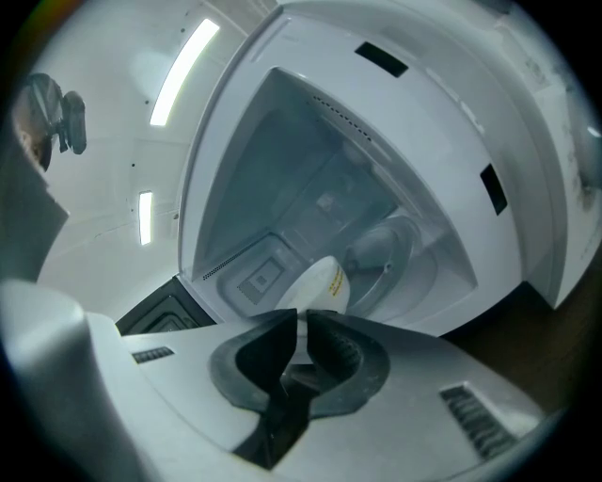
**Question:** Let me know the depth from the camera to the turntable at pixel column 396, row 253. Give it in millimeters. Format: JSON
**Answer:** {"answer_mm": 152}

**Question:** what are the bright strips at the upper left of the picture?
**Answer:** ceiling lights

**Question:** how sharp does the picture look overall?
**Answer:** it's a bit soft and hazy rather than crisp.

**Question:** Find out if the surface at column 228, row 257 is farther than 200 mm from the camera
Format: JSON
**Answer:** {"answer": true}

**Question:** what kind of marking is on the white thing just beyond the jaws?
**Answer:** small yellow lettering

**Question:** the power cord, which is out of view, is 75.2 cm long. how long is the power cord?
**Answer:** the power cord is 75.2 cm long.

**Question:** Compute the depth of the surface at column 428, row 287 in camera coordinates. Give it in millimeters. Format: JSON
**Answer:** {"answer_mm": 84}

